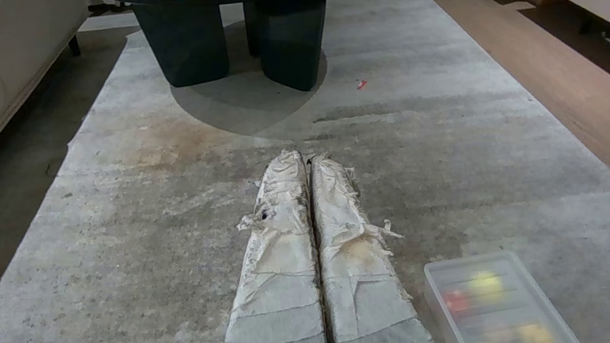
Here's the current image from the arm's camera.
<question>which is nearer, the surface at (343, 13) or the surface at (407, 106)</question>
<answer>surface at (407, 106)</answer>
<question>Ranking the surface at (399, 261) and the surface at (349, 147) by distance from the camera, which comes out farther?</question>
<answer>surface at (349, 147)</answer>
